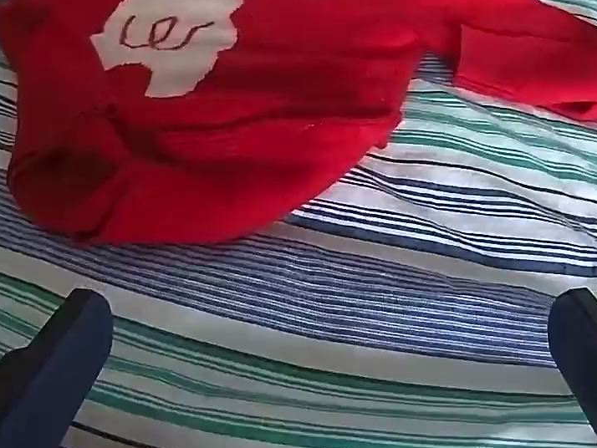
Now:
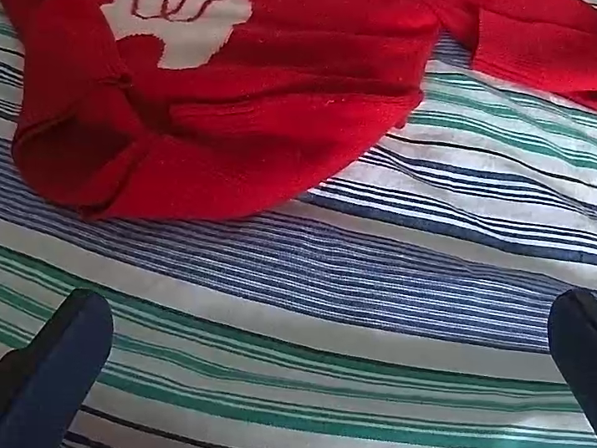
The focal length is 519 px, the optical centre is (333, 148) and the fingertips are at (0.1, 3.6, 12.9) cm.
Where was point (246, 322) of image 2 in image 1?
[232, 342]
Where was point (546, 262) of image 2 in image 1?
[528, 276]
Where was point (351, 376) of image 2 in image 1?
[333, 392]
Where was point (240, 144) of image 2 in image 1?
[224, 169]
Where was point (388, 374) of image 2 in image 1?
[369, 388]
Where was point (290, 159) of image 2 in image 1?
[273, 182]
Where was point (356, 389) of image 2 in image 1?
[338, 405]
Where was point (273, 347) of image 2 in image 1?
[258, 365]
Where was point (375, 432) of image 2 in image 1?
[355, 445]
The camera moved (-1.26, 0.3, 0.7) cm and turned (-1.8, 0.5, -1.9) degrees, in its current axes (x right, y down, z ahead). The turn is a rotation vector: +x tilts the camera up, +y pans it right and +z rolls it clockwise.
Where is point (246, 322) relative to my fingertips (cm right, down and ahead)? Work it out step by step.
Match in image 1: (232, 342)
Lens distortion: too large to triangulate
Depth ≈ 22.2 cm
Right of the camera ≈ -3.9 cm
Down from the camera ≈ 7.8 cm
Offset = (right, down, depth) − fingertips = (-3.9, 7.8, 22.2) − (0.1, 3.6, 12.9) = (-4.0, 4.2, 9.3) cm
Is that point where the fingertips would close? no
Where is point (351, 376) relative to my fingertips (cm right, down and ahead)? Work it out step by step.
Match in image 1: (333, 392)
Lens distortion: significant, but it mostly cancels in the depth
With the camera's turn undone = (333, 392) rotated by (1.8, -0.5, 1.9) degrees = (321, 372)
Shift in x = 321 − 351 = -30 px
Pixels from centre = 321 − 333 = -12 px
Depth = (focal length × move right − pixels from centre × move ahead) ÷ shift = (519 × (-1.26) − (-12) × 0.7) ÷ (-30) = (-653.94 − (-8.4)) ÷ (-30) = -645.54 ÷ (-30) = 21.5 cm
Right of the camera ≈ 0.8 cm
Down from the camera ≈ 10.2 cm
Offset = (right, down, depth) − fingertips = (0.8, 10.2, 21.5) − (0.1, 3.6, 12.9) = (0.7, 6.6, 8.6) cm
Is that point where the fingertips would close? no
